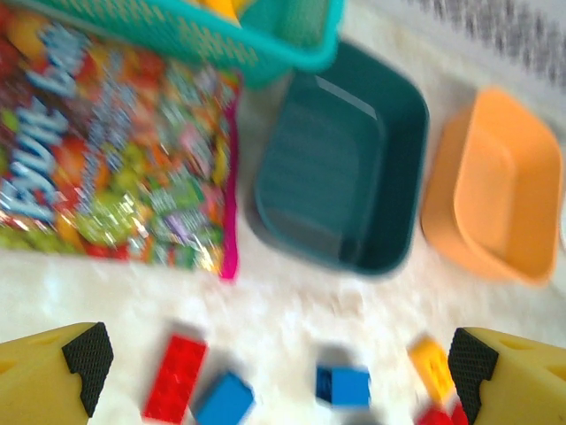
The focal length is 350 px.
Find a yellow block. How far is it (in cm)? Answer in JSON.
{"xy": [429, 359], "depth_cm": 36.5}
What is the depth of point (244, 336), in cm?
31.8
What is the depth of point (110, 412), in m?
0.265
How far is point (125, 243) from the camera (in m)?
0.276
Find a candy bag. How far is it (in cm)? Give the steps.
Position in the image: (118, 137)
Opposite edges: (102, 256), (131, 46)
Span in pixels = √((131 - 102)² + (256 - 46)²) = 212 px
Physical span ≈ 17.7 cm
Distance = focal length × physical span / span in pixels = 350 × 17.7 / 212 = 29.2 cm
